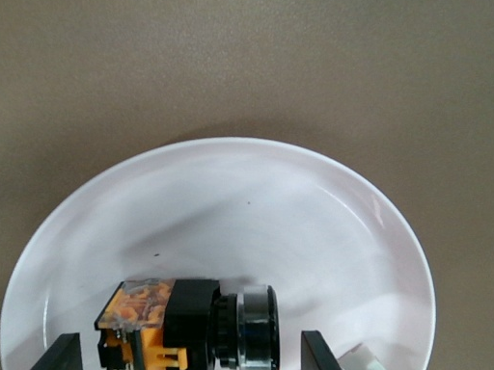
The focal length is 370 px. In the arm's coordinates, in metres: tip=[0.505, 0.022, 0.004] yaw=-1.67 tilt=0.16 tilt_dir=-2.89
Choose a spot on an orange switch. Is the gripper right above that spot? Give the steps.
Orange switch: at (183, 332)
Spot straight below the gripper: (190, 338)
Error right in the image ~ -0.002 m
Error up in the image ~ 0.021 m
Image right, in the arm's axes = (cos(yaw), sin(yaw)) = (cos(-1.67), sin(-1.67)) = (-0.099, -0.995)
Image up, in the arm's axes = (-sin(yaw), cos(yaw)) = (0.995, -0.099)
Move = error right * image right + error up * image up = -0.002 * (-0.099, -0.995) + 0.021 * (0.995, -0.099) = (0.021, 0.000) m
New position = tip + move = (0.505, 0.022) + (0.021, 0.000) = (0.526, 0.022) m
Length of the move = sqrt(0.021**2 + 0.000**2) = 0.021 m
Lined up (within 0.02 m)? 0.021 >= 0.02, so no
